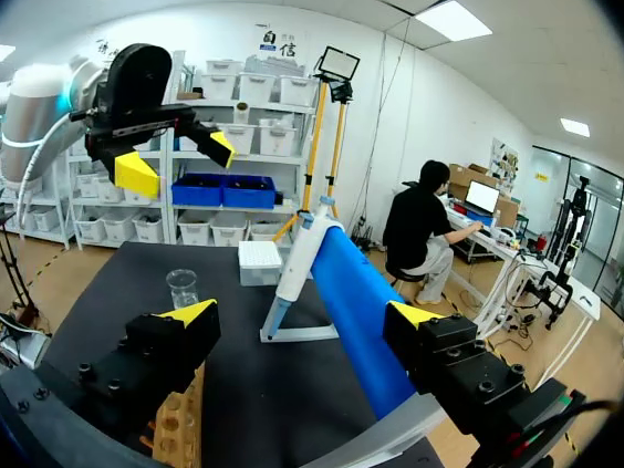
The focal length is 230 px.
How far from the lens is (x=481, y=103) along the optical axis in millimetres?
2539

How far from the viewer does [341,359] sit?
1.302 feet

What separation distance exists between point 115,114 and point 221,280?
493 millimetres

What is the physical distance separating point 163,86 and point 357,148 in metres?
2.44

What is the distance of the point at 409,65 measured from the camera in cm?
211.7

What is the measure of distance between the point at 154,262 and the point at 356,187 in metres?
2.31

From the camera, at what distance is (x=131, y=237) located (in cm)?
171.8

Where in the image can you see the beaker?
[182,289]

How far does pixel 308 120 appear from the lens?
78.80 inches

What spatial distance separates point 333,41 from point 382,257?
8.089 ft

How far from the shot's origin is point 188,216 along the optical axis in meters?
1.99

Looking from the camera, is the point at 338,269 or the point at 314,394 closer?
the point at 338,269

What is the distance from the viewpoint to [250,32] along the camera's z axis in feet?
5.27

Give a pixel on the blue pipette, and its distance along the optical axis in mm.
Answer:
(356, 315), 186 mm

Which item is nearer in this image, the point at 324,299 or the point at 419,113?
the point at 324,299

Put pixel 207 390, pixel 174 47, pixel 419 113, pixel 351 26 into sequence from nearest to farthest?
pixel 207 390, pixel 174 47, pixel 351 26, pixel 419 113

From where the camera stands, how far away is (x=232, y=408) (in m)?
0.27

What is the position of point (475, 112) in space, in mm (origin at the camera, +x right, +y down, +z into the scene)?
(2548, -1819, 2577)

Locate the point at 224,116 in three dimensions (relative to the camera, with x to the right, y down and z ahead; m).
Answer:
(-0.807, -1.076, 1.849)
